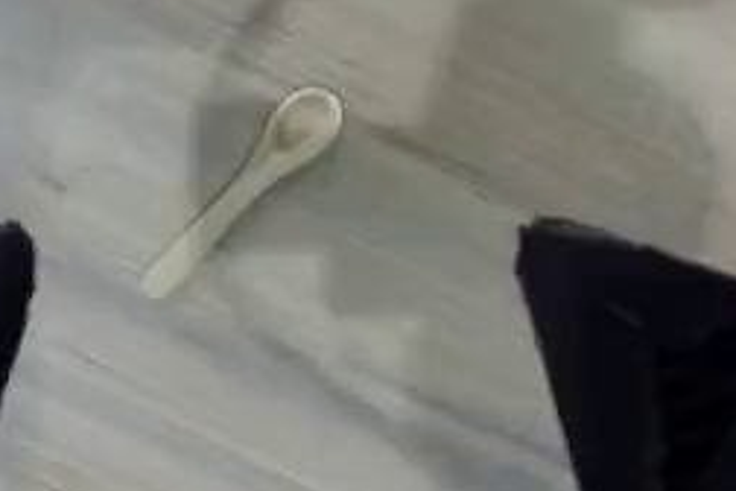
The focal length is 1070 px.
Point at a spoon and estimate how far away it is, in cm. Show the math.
Pixel: (296, 138)
Opposite edges: (141, 287), (335, 93)
Size in pixels = sqrt((335 - 141)^2 + (287 - 93)^2) = 274 px
Actual size: about 11.1 cm
Depth = focal length * actual size / size in pixels = 1070 * 11.1 / 274 = 43.3 cm
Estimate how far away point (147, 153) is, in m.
0.425
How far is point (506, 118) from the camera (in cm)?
41.1
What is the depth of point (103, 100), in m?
0.422
